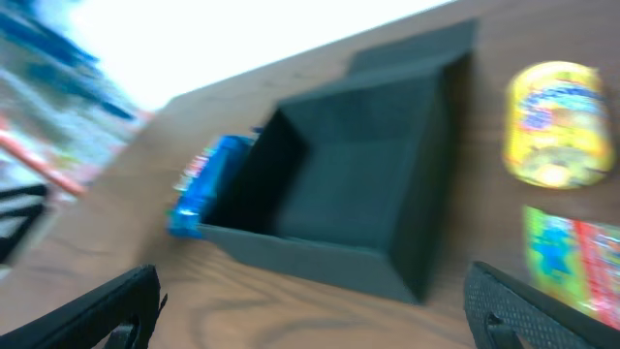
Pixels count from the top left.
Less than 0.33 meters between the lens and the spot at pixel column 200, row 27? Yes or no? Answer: no
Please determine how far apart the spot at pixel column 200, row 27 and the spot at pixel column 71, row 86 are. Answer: 0.569 meters
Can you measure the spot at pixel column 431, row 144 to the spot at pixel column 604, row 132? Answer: 0.107 meters
